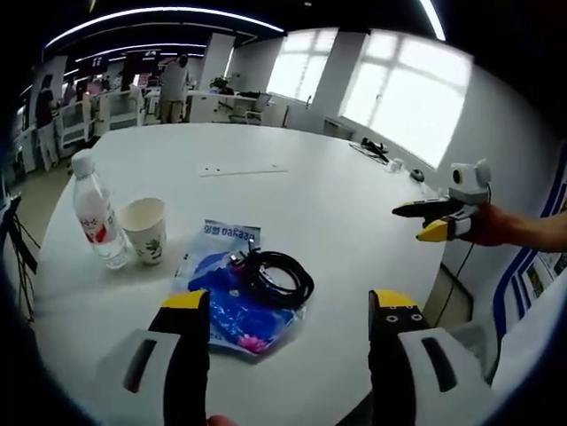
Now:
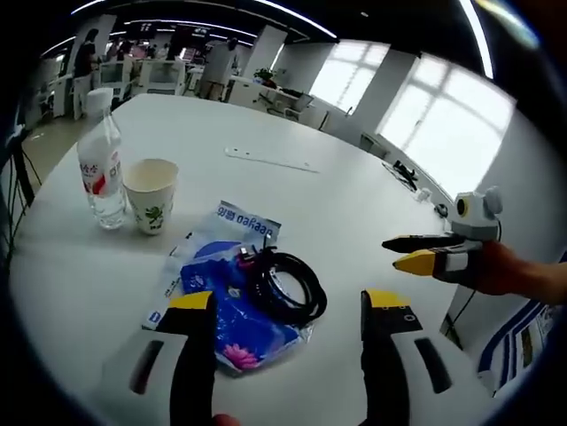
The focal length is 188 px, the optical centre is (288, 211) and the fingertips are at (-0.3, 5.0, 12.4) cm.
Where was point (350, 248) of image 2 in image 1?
[328, 233]
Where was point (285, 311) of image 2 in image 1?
[280, 298]
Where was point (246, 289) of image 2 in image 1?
[244, 288]
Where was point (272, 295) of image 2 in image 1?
[266, 288]
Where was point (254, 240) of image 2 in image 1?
[240, 247]
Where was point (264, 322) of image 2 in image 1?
[264, 311]
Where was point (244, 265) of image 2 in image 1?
[237, 269]
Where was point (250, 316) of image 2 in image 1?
[251, 309]
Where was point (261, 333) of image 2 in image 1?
[264, 320]
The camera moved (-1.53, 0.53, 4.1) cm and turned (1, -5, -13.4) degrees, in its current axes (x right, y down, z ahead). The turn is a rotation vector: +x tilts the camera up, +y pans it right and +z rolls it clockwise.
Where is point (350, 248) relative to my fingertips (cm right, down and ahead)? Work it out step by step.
Match in image 1: (328, 233)
Lens distortion: too large to triangulate
Estimated depth ≈ 36.0 cm
Right of the camera ≈ 12.4 cm
Down from the camera ≈ 7.4 cm
From the fingertips = (right, down, depth) − fingertips = (12.4, 7.4, 36.0) − (-0.3, 5.0, 12.4) = (12.7, 2.4, 23.6) cm
Would the fingertips close on that exact spot? no
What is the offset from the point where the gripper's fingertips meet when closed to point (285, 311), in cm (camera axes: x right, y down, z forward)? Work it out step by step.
Match in image 1: (280, 298)
Lens distortion: too large to triangulate
Estimated depth ≈ 18.2 cm
Right of the camera ≈ -0.3 cm
Down from the camera ≈ 10.7 cm
From the fingertips = (right, down, depth) − fingertips = (-0.3, 10.7, 18.2) − (-0.3, 5.0, 12.4) = (0.0, 5.7, 5.8) cm
Would the fingertips close on that exact spot? no
